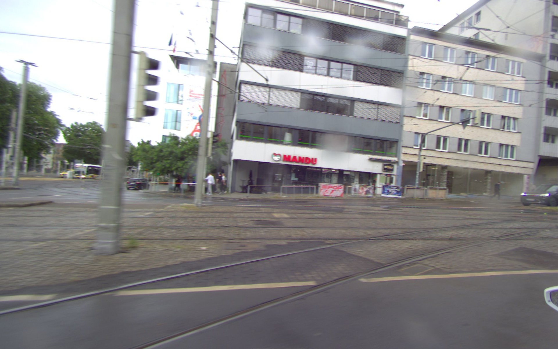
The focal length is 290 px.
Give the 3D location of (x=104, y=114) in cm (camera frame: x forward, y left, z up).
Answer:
(474, 292, 98)

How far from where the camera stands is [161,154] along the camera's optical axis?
28.6 m

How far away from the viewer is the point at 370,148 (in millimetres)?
26260

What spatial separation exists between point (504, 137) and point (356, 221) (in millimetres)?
29052

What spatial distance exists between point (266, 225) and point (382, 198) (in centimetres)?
1728

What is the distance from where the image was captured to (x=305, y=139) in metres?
30.3

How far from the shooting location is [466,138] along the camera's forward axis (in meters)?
28.4

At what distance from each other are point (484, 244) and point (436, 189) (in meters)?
20.1

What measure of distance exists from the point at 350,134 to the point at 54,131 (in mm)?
77835

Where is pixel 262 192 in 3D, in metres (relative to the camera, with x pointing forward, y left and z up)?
(24.40, 1.56, -1.31)

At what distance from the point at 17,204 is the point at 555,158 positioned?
4492 centimetres

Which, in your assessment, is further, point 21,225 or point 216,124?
point 216,124

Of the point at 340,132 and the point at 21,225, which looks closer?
the point at 21,225

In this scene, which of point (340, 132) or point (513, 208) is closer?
point (513, 208)

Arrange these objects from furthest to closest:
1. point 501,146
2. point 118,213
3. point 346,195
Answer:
point 501,146
point 346,195
point 118,213

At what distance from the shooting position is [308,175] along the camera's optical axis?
26.5 meters

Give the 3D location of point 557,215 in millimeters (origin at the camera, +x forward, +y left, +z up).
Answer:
(12627, -12197, -1645)

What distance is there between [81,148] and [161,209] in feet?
272

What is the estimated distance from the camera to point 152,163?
2749cm

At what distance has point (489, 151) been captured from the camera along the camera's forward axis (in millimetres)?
28877

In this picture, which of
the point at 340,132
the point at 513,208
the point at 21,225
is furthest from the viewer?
the point at 340,132

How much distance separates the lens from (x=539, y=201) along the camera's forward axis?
19797 mm

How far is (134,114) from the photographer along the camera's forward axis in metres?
4.84
